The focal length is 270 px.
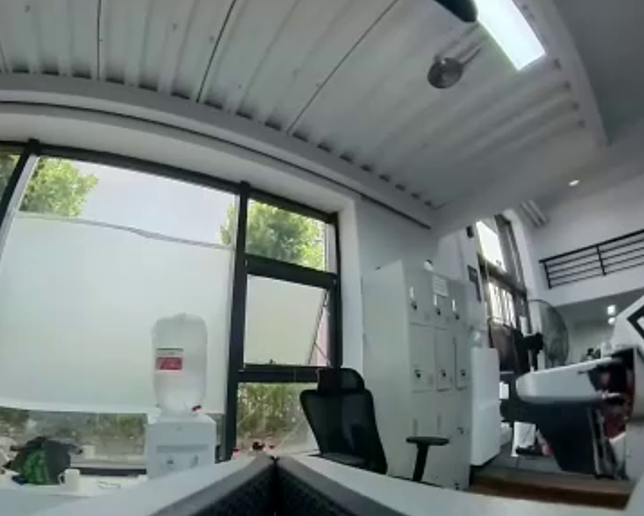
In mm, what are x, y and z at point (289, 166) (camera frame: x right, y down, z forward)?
(-249, -750, 2235)

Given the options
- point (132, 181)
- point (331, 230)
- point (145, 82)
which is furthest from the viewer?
point (331, 230)

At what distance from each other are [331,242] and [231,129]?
1.31 meters

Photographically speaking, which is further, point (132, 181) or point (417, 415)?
point (132, 181)

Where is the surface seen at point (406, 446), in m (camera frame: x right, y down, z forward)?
(0.584, 1.146, 1.439)

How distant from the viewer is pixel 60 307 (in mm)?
1178

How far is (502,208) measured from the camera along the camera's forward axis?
264.3 cm

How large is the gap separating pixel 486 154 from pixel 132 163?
2.97 metres

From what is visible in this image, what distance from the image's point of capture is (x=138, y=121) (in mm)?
1574

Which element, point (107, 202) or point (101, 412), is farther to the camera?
point (107, 202)

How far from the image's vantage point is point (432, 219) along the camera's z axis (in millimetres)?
3218

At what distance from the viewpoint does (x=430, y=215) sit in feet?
10.57

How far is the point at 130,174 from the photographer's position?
1.75 m

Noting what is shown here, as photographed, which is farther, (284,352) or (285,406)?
(284,352)

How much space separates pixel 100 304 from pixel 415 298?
2.11 meters

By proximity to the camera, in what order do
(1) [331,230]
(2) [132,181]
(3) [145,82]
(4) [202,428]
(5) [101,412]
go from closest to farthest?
(4) [202,428] < (5) [101,412] < (3) [145,82] < (2) [132,181] < (1) [331,230]

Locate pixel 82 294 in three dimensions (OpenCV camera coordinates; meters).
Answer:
(-1.478, 0.159, 1.287)

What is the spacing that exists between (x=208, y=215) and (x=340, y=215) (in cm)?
125.2

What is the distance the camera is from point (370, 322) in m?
2.03

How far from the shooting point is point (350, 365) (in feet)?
6.75

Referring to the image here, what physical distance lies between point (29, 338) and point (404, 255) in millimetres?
3120

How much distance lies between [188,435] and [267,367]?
93.6 cm

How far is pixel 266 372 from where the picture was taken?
177.7cm
